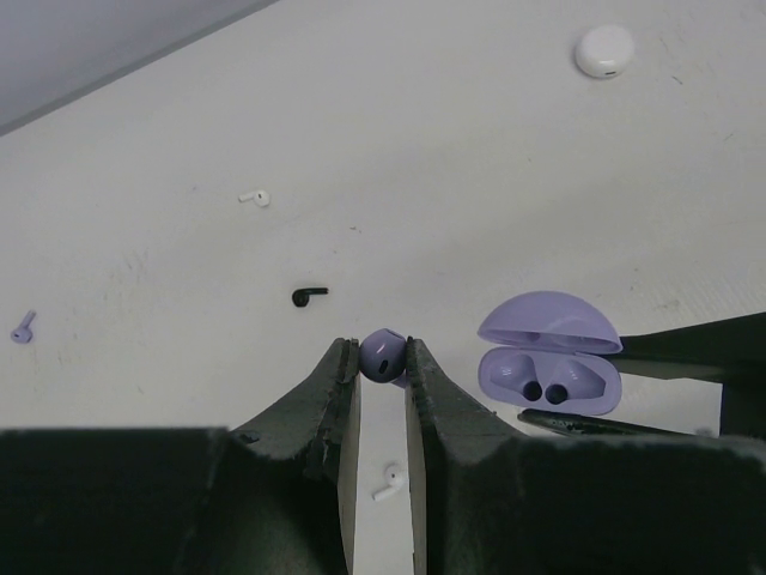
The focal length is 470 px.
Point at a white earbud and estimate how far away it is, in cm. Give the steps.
Location: (395, 476)
Edge pixels: (384, 499), (400, 466)
Apparent span = sqrt((400 - 384)^2 + (499 - 466)^2) = 37 px
Real span: about 2.8 cm
Distance from the camera = focal length * real span / apparent span = 470 * 2.8 / 37 = 35.6 cm
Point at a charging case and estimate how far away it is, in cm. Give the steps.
Location: (546, 368)
Edge pixels: (487, 352), (616, 352)
Apparent span = 616 - 487 = 129 px
Real span: about 4.3 cm
Distance from the camera = focal length * real span / apparent span = 470 * 4.3 / 129 = 15.7 cm
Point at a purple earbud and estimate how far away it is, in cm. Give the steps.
Location: (384, 347)
Edge pixels: (382, 330), (382, 382)
Apparent span = 382 - 330 = 52 px
Real span: about 1.6 cm
Distance from the camera = focal length * real span / apparent span = 470 * 1.6 / 52 = 14.5 cm
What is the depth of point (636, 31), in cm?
43.5
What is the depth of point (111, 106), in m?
0.518
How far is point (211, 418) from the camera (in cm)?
41.3
